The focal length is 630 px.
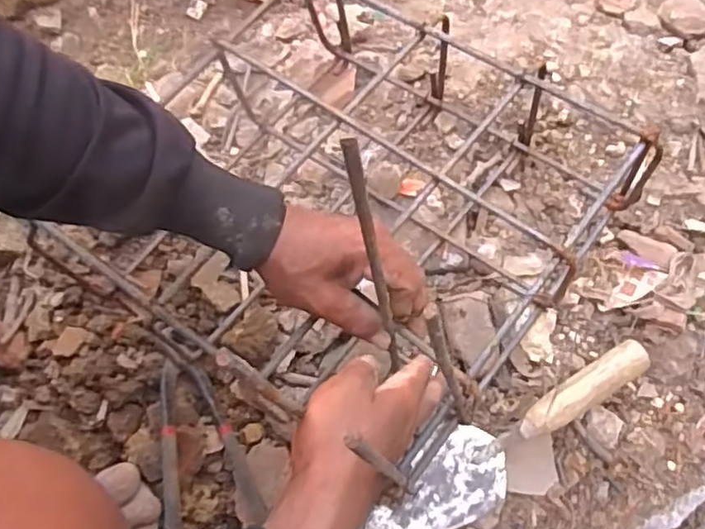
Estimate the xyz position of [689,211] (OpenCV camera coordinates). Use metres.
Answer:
(0.366, -0.058, 0.667)

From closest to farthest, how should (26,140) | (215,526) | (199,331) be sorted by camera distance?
(26,140) < (215,526) < (199,331)

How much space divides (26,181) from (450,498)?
429 mm

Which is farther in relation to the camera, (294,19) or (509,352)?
(294,19)

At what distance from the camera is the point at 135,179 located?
399 millimetres

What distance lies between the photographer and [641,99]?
0.722 metres

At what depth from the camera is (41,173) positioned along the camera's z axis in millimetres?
388

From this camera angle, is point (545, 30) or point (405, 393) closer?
point (405, 393)

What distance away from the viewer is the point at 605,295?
2.088 ft

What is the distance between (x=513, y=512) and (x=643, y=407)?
0.169 meters

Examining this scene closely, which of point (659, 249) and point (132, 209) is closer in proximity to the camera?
point (132, 209)

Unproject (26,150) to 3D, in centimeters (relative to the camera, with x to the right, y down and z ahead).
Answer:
(-18.2, -6.3, 38.0)

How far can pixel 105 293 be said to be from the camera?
0.679 m

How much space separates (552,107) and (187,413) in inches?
19.81

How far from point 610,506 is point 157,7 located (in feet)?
3.542

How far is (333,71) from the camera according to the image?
2.535 ft

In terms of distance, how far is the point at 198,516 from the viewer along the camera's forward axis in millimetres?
582

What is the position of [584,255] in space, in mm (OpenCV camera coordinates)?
(249, -9, 662)

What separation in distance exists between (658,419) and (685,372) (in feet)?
0.188

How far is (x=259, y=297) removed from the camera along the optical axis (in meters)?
0.662

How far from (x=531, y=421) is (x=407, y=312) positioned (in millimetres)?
189

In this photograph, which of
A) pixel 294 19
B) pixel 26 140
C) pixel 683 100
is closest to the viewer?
pixel 26 140

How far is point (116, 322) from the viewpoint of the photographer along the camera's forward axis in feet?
2.123
